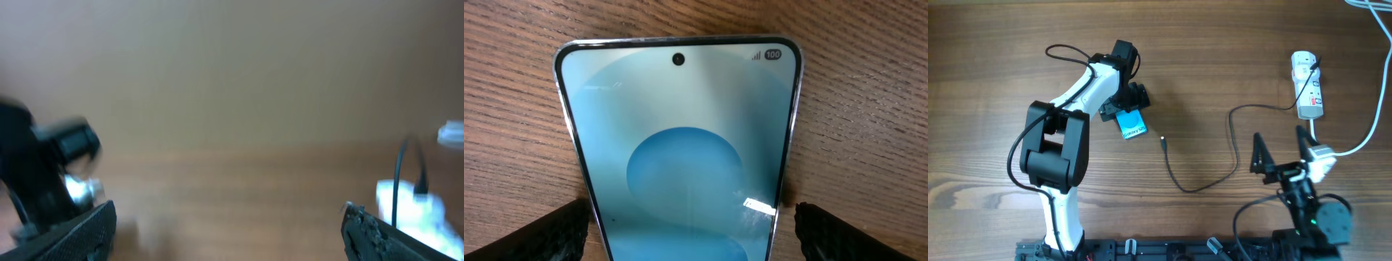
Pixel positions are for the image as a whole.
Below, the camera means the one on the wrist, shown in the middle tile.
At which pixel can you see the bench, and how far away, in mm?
(870,109), 84 mm

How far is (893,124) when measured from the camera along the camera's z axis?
3.45 inches

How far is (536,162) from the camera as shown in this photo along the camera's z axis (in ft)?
0.279

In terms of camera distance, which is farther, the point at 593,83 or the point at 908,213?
the point at 908,213

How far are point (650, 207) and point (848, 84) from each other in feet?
0.274

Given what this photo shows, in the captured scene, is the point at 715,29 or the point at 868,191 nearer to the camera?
the point at 715,29

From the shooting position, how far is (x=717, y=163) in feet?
0.270

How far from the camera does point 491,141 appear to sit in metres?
0.081

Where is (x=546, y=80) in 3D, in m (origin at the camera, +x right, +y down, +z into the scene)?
(-0.047, -0.016, 0.073)

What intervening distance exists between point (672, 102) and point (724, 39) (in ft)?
0.078

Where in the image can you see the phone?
[681, 166]

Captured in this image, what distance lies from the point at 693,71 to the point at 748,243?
77 millimetres

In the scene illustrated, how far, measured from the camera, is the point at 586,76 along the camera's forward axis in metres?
0.069

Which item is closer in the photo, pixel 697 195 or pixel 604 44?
pixel 604 44

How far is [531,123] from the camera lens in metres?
0.079

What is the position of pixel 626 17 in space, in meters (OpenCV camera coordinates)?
(-0.020, -0.033, 0.067)

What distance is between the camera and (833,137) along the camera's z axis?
0.089 metres

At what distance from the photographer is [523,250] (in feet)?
0.199

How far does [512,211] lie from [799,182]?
117 mm
